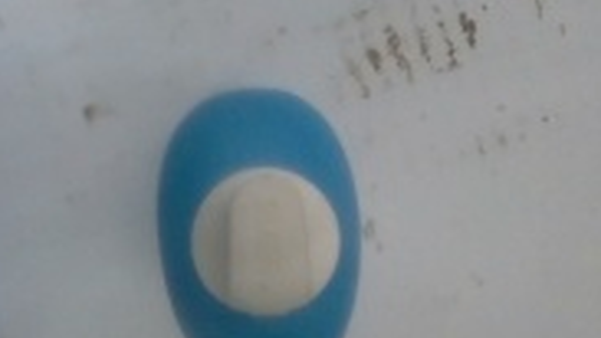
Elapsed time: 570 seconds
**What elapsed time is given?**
570 seconds

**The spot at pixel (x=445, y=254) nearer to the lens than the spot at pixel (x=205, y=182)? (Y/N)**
N

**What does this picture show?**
A rounded blue object with a round, pale knob-like piece on it sits against a whitish surface marked with brown specks and smudges.

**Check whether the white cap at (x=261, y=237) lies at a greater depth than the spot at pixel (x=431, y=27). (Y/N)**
N

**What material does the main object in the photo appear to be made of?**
Probably plastic

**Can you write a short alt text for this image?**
Blue oval object with an off-white round knob on a stained white surface.

